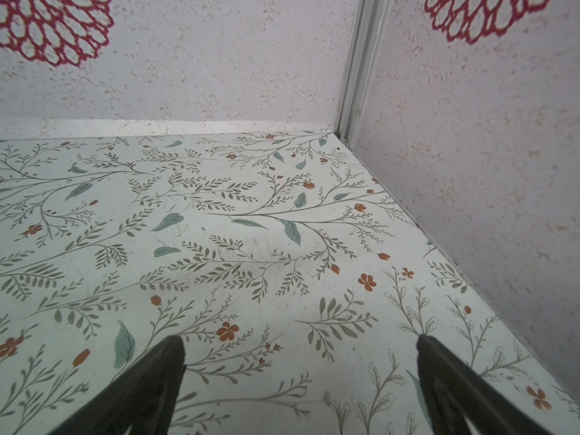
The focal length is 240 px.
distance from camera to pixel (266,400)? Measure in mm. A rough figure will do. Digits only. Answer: 157
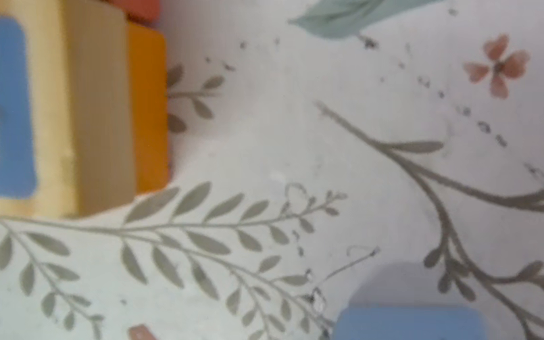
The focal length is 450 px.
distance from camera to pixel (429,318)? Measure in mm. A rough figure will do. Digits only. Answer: 83
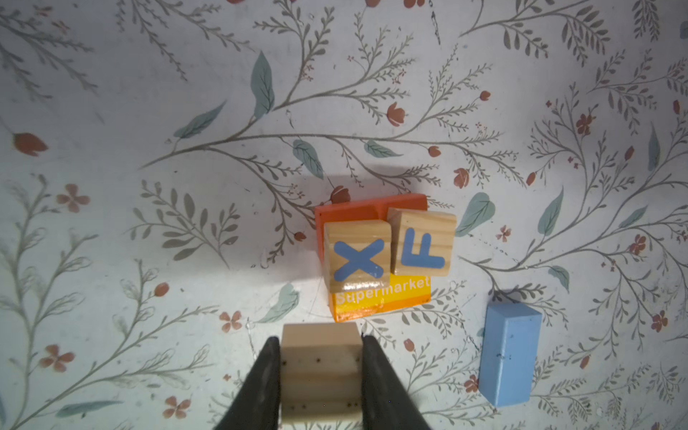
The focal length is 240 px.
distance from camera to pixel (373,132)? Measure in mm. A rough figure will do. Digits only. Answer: 135
